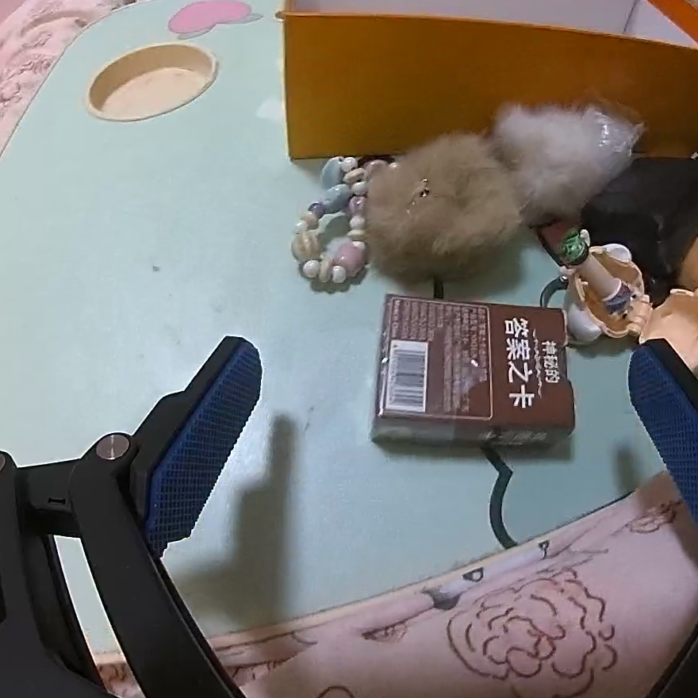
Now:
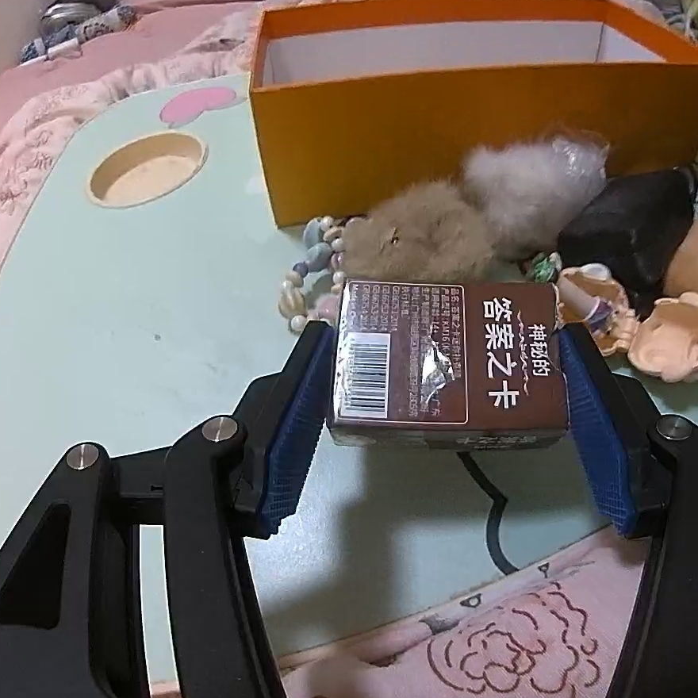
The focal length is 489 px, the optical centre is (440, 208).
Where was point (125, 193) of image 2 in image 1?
[126, 105]
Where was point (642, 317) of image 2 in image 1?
[655, 304]
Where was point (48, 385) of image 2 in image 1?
[34, 314]
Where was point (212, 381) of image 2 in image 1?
[216, 325]
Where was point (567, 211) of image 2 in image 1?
[595, 184]
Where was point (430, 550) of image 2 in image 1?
[433, 519]
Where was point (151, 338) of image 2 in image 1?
[148, 269]
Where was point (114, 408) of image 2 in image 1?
[106, 345]
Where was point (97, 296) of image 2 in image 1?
[91, 218]
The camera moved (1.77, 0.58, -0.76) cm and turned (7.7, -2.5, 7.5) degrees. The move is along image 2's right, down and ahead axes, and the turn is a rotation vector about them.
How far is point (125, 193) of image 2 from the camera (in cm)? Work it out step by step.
Match in image 1: (126, 105)
Lens distortion: too large to triangulate
Estimated depth ≈ 24.4 cm
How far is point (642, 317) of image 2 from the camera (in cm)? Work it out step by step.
Match in image 1: (655, 304)
Lens distortion: too large to triangulate
Estimated depth ≈ 16.2 cm
